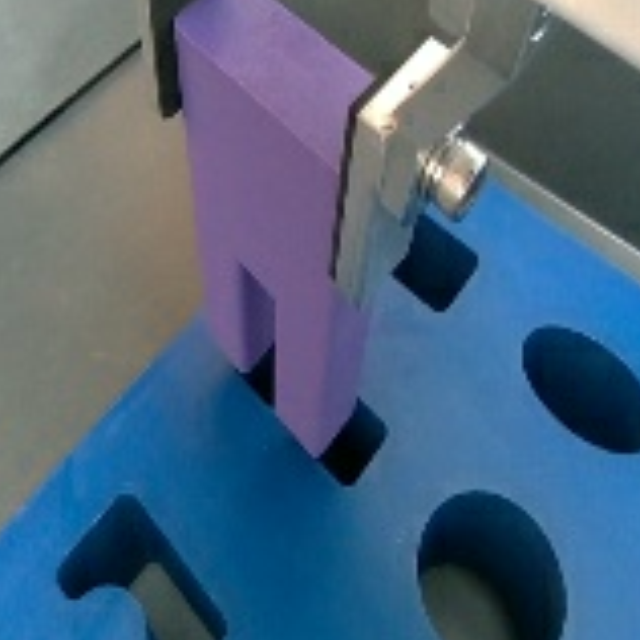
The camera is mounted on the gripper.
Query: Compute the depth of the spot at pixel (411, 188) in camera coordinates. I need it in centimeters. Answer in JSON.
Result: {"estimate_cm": 10.8}
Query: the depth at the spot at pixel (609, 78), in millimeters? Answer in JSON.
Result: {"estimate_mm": 305}
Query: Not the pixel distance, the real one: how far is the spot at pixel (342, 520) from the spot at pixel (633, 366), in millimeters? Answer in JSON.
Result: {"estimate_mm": 112}
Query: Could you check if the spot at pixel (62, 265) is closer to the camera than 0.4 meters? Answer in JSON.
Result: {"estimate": true}
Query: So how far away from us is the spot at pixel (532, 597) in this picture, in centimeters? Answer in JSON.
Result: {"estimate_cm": 22.3}
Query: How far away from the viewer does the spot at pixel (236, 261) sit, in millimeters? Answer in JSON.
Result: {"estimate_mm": 171}
